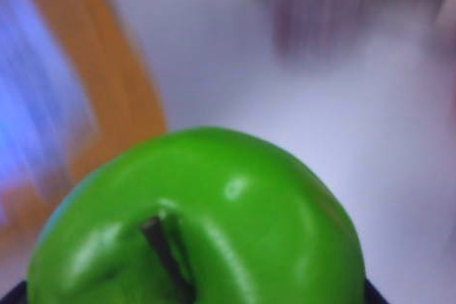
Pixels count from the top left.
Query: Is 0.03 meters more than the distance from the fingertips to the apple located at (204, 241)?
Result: Yes.
